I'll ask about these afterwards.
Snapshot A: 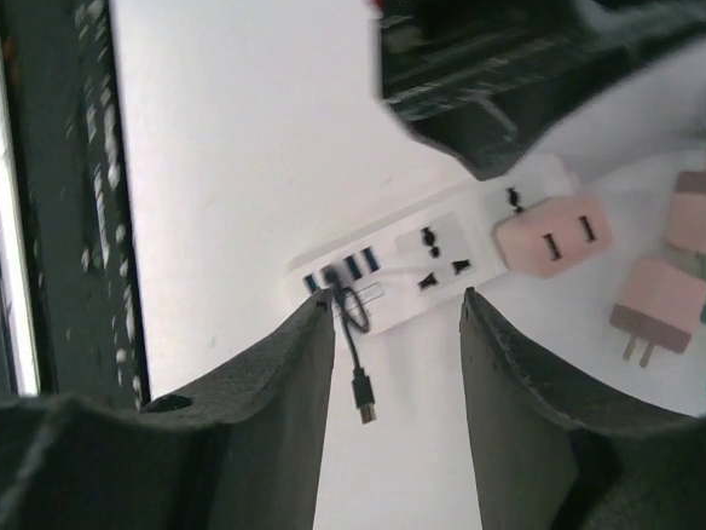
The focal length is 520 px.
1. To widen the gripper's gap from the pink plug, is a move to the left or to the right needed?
Left
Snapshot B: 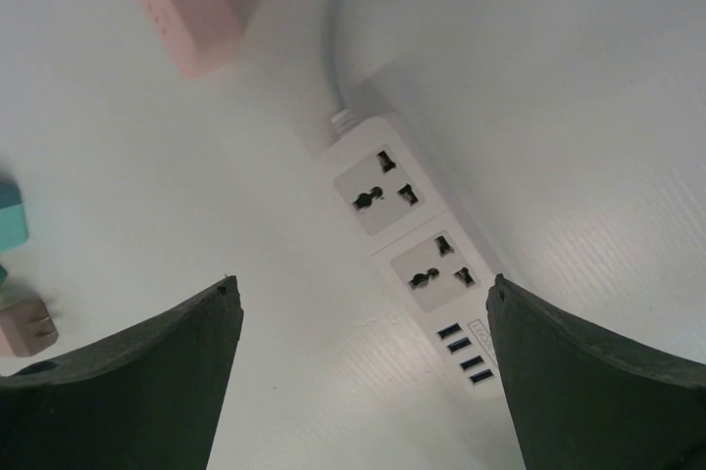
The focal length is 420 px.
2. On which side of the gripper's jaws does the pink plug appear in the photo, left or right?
Left
